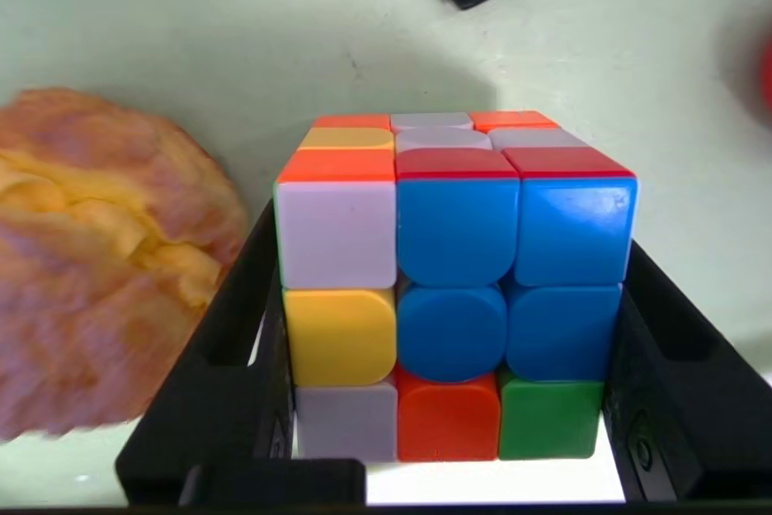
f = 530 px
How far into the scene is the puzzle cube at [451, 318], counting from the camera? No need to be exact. 10 cm
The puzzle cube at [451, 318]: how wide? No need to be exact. 2 cm
